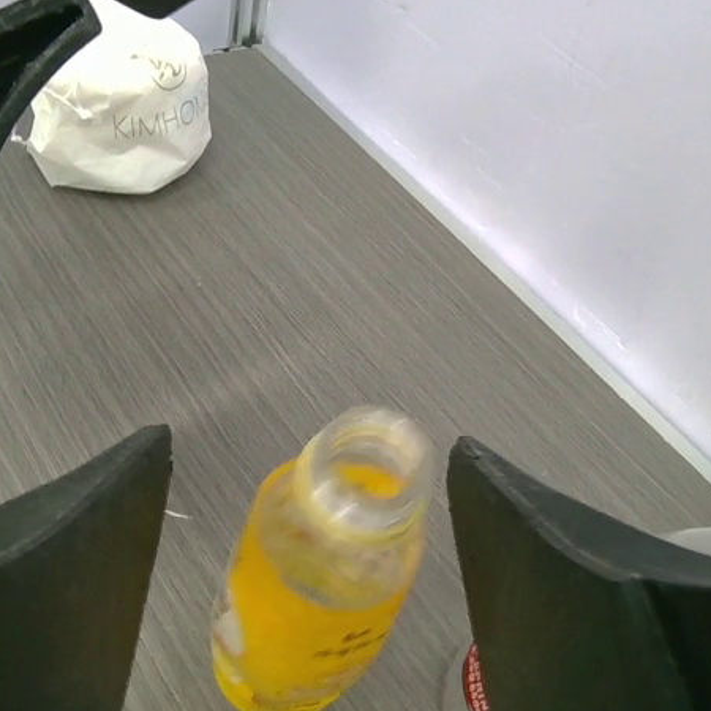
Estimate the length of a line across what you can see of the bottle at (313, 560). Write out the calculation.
True size: about 5.3 cm
Edge pixels: (243, 533), (405, 596)
Size in the image = sqrt((405 - 243)^2 + (596 - 533)^2) = 174 px
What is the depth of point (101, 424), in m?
0.369
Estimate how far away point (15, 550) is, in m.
0.077
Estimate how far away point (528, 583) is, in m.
0.093
